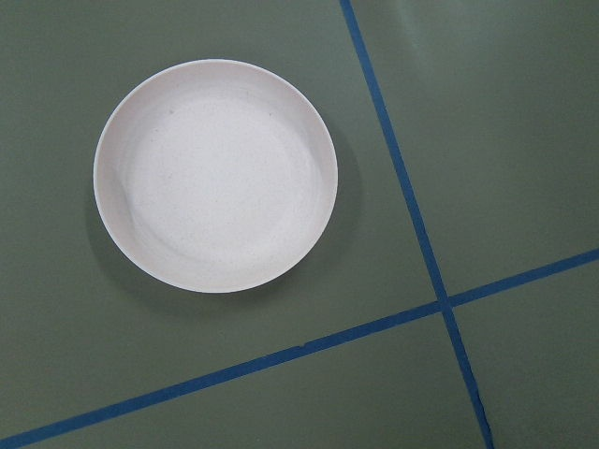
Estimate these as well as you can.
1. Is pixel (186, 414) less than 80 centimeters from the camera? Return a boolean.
True
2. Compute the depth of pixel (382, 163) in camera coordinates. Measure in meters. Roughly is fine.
Approx. 0.41 meters
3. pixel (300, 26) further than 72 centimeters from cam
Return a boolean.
False
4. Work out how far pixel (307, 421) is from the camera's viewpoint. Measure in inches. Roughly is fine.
Approx. 14 inches
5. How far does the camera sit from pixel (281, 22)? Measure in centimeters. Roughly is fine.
Approx. 42 centimeters
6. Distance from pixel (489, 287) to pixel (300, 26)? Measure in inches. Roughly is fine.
Approx. 12 inches
